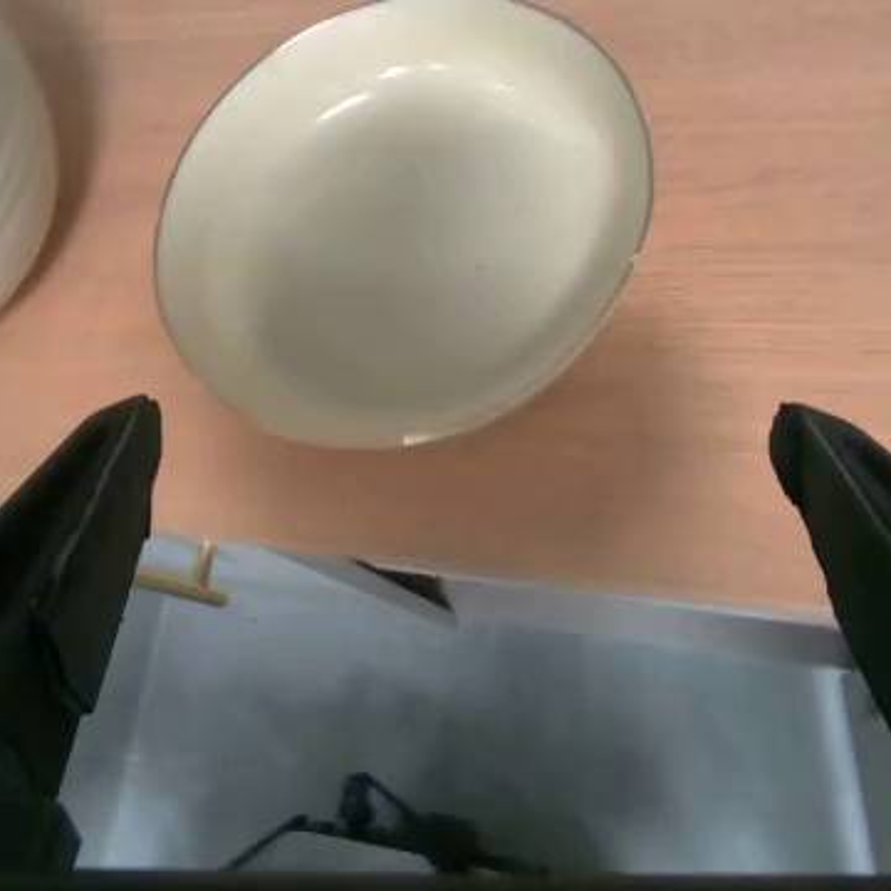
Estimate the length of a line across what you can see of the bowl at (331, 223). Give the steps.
Physical size ≈ 16.3 cm
Endpoints: (159, 223), (647, 223)
Size in pixels = 647 − 159 = 488 px
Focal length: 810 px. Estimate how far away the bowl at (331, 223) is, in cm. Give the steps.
Depth = focal length × physical size ÷ size in pixels = 810 × 16.3 ÷ 488 = 27.1 cm
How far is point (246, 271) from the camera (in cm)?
29.4
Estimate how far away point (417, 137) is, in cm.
29.5
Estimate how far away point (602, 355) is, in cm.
24.8
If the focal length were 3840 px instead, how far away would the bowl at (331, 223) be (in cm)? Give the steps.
Depth = focal length × physical size ÷ size in pixels = 3840 × 16.3 ÷ 488 = 128.3 cm
